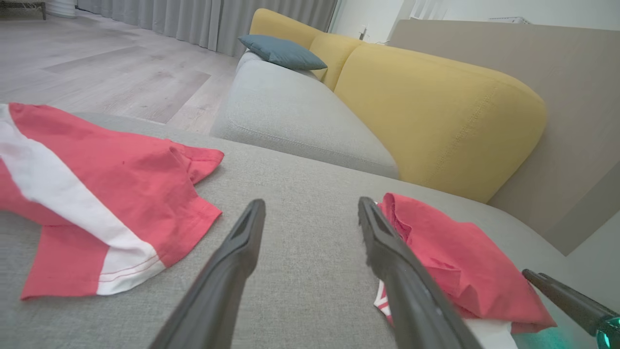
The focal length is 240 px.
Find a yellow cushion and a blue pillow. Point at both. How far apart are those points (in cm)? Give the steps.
Yellow cushion: pixel (455, 117), depth ≈ 64.1 cm
Blue pillow: pixel (276, 50), depth ≈ 149.9 cm
Offset in the image plane ≈ 91.2 cm
Depth offset = 149.9 − 64.1 = 85.8 cm
Straight-line distance = √(offset in the image plane² + depth offset²) = √(91.2² + 85.8²) = 125.2 cm
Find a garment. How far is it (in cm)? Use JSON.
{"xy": [98, 181], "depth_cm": 18.6}
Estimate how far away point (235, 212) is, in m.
0.26
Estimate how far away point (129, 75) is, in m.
1.47
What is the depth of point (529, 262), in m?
0.40
